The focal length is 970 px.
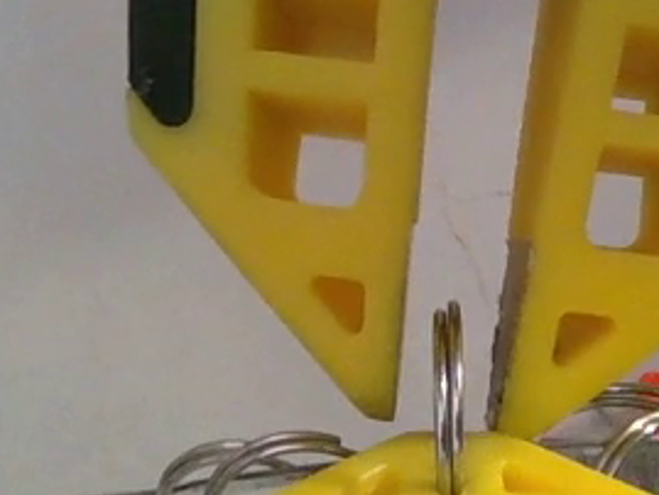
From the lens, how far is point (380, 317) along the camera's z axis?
0.092 metres

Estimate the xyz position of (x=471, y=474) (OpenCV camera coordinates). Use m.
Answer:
(0.012, 0.019, 0.083)

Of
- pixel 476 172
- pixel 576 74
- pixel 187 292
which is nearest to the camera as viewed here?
pixel 576 74

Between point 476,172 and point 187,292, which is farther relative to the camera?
point 187,292

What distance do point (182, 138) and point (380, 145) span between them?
1.8cm

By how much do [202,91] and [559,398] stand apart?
4.4 centimetres

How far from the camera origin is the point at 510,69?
30.9 cm

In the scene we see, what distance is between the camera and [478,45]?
0.316 metres

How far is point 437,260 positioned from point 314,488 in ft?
0.722

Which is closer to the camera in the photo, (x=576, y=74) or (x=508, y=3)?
(x=576, y=74)

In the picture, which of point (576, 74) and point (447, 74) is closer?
point (576, 74)

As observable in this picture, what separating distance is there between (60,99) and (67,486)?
14.2cm

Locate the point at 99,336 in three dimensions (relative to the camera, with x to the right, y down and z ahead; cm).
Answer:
(-7.6, 2.9, 33.7)

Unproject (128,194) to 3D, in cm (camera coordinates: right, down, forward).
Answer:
(-7.0, -1.9, 35.0)

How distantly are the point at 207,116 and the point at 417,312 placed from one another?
216 millimetres

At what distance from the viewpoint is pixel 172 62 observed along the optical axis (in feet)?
0.282

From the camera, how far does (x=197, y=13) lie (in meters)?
0.084

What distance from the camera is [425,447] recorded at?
0.090m

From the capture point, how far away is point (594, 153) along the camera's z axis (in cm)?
8.3

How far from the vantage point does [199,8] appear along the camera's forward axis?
8.4 cm

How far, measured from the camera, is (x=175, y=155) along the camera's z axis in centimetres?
8.9

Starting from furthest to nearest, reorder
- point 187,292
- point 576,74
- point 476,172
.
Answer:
1. point 187,292
2. point 476,172
3. point 576,74

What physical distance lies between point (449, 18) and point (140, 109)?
25.1 cm
